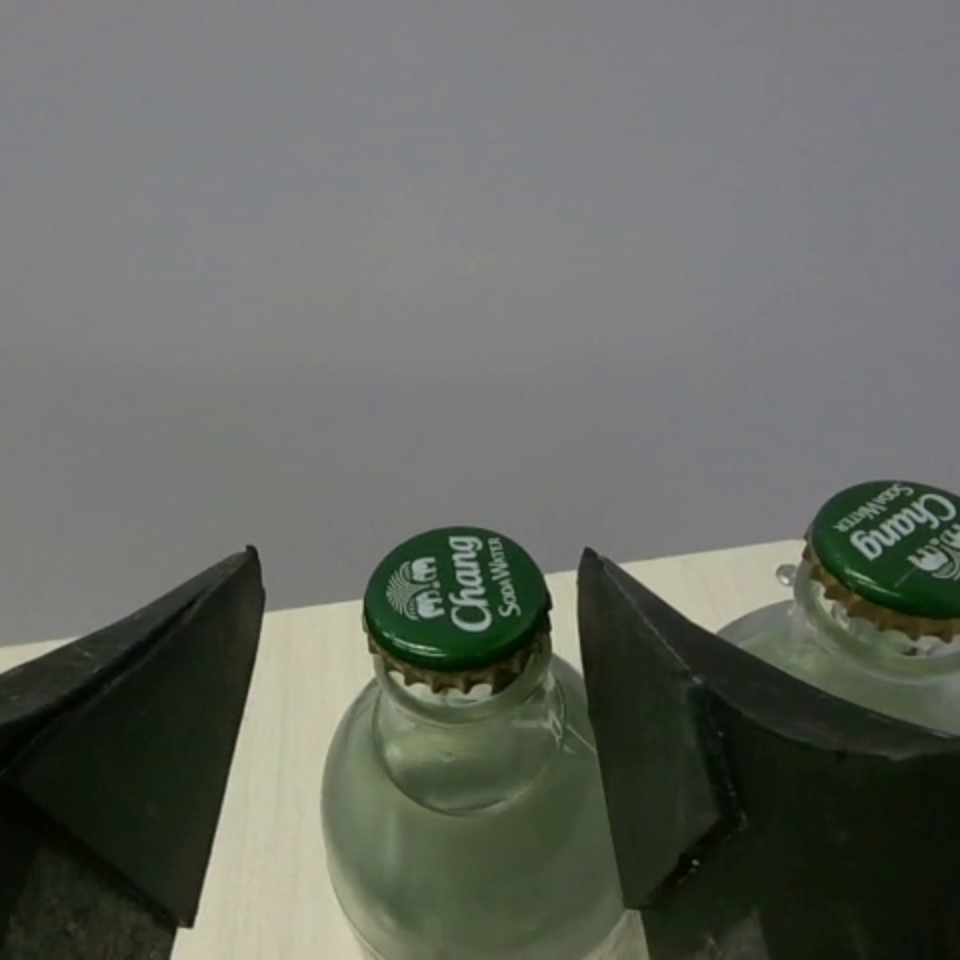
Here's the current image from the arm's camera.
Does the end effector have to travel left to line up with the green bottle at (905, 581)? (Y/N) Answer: N
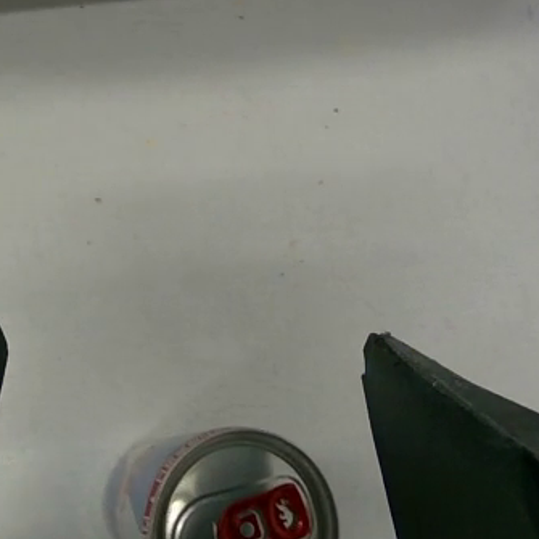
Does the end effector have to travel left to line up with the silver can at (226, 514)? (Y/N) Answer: N
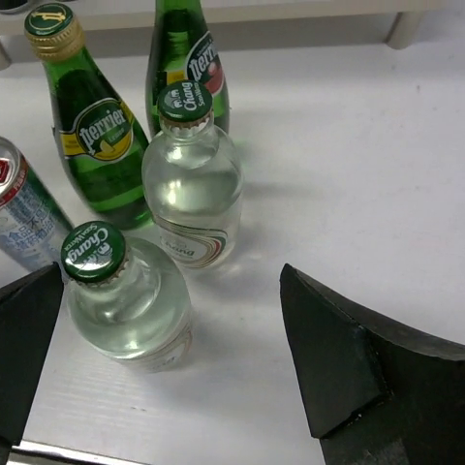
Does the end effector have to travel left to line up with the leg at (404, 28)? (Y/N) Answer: N
